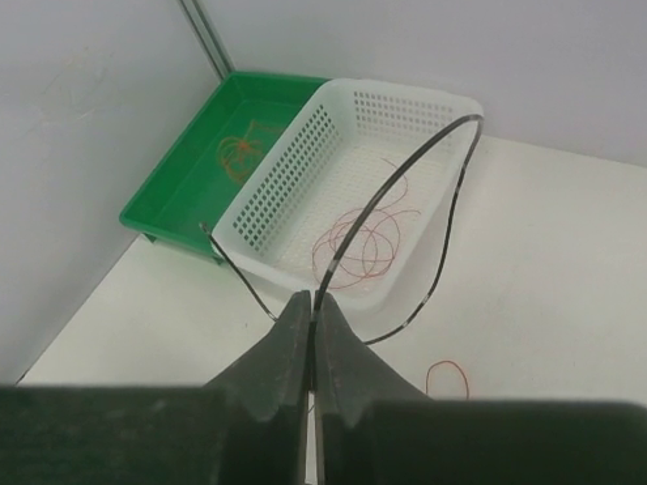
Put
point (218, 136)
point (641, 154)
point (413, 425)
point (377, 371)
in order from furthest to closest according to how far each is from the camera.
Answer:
point (218, 136)
point (641, 154)
point (377, 371)
point (413, 425)

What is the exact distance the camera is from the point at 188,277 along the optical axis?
797mm

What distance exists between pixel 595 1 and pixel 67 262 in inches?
33.59

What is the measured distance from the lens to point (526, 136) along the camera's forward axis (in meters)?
0.76

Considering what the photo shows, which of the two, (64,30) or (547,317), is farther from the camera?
(64,30)

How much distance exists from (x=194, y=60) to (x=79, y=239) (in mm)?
399

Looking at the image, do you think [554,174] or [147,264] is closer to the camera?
[554,174]

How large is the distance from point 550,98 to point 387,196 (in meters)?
0.26

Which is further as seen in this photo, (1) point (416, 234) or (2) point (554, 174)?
(2) point (554, 174)

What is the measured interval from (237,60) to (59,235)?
46.1cm

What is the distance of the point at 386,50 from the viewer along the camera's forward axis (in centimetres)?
76.5

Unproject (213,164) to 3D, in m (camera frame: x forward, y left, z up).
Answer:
(0.945, 0.207, 0.147)

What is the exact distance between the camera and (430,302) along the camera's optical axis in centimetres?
66.5

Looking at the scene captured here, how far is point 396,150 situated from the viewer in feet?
2.71

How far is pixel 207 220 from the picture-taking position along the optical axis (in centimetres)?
86.8

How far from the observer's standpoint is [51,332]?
880mm

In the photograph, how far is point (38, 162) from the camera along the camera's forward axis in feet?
2.53

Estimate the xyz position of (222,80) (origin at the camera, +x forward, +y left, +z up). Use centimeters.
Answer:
(103.2, 20.7, 33.2)

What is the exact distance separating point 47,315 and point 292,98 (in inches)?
22.95

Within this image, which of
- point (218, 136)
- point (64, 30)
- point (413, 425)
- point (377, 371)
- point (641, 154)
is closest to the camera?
point (413, 425)

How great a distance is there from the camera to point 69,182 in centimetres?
82.3

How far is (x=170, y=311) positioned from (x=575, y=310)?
0.56 m

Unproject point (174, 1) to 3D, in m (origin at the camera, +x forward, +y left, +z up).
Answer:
(0.887, 0.265, 0.426)
